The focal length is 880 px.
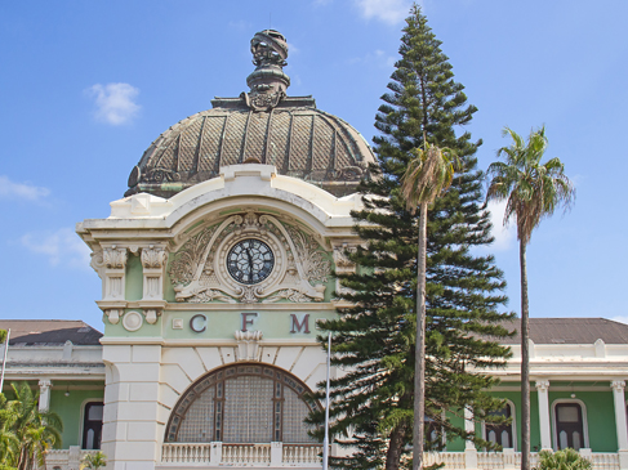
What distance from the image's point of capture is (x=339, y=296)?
1980cm

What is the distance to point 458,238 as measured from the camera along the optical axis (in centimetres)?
1868

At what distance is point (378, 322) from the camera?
18243 millimetres

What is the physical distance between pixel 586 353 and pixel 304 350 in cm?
791

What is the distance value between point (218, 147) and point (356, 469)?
10.7 metres

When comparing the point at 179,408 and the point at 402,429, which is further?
the point at 179,408

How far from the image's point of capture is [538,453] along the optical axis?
21.0m

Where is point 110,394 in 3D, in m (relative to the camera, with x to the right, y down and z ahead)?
(-4.94, 3.88, 21.32)

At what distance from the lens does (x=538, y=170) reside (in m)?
18.4

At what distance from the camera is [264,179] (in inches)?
860

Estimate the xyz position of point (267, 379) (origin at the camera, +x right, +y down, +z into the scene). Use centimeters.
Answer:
(-113, 351, 2148)

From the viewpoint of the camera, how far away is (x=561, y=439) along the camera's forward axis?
23912 millimetres

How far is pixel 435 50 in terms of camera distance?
20.4 metres

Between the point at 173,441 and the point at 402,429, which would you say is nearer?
the point at 402,429

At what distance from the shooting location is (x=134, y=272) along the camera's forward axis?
21955mm

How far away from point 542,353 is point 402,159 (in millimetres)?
7884

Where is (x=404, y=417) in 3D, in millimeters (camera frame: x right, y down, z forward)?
(1689, 3428, 16596)

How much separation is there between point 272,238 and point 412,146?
4586 millimetres

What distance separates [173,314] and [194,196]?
3.06 meters

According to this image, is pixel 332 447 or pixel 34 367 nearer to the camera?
pixel 332 447

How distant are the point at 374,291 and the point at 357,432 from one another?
9.86ft
